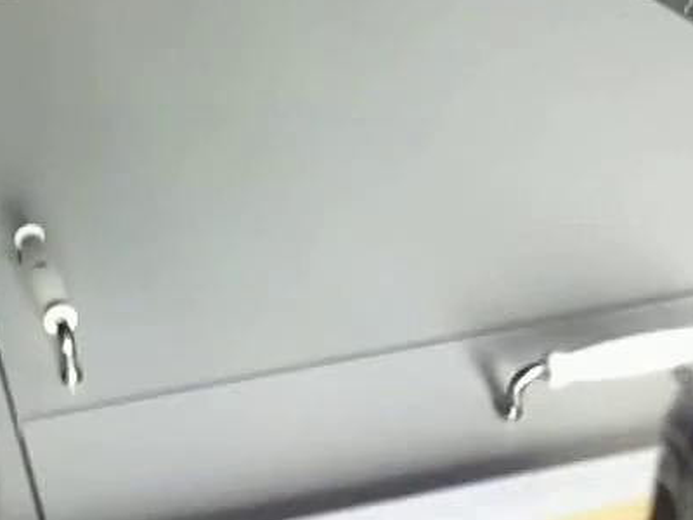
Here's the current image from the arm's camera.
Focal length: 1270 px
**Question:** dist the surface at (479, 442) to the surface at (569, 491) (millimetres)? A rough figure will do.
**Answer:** 52 mm

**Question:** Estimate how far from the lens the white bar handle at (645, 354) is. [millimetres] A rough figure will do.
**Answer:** 639 mm

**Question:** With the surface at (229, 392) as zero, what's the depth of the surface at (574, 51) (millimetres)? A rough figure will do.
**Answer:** 337 mm

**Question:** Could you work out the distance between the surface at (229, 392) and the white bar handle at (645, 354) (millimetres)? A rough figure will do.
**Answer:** 193 mm

